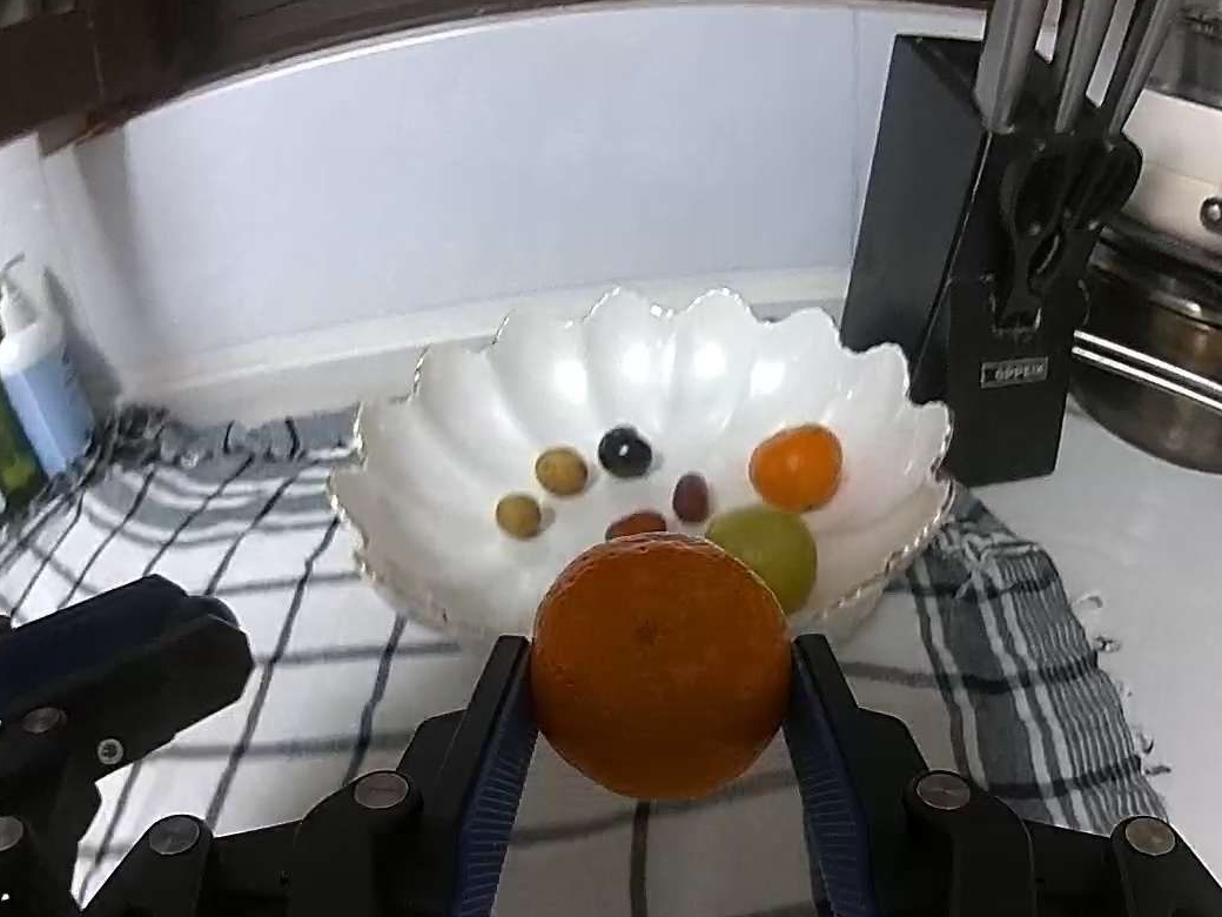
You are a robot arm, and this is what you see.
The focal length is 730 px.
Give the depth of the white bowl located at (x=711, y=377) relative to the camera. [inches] 17.0
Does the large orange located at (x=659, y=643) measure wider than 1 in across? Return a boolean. True
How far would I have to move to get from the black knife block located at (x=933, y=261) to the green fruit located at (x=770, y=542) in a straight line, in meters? 0.163
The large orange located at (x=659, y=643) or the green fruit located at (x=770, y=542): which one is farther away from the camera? green fruit
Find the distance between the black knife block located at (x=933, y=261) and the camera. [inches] 12.8
